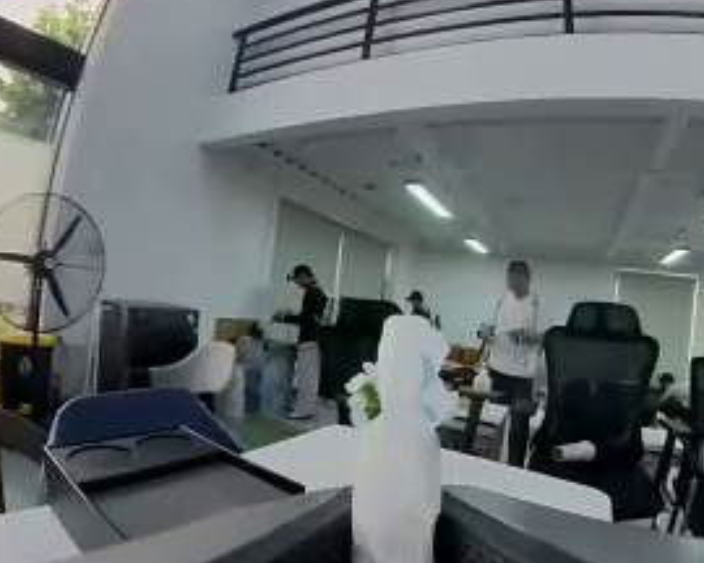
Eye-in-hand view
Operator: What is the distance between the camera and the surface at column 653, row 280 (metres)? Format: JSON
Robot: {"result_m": 4.64}
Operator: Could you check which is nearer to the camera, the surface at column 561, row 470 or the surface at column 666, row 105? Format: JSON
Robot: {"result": "surface at column 561, row 470"}
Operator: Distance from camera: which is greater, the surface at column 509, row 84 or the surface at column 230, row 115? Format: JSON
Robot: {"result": "surface at column 230, row 115"}
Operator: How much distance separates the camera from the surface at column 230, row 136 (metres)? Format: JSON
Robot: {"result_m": 3.37}
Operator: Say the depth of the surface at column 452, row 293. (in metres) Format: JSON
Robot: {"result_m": 5.81}
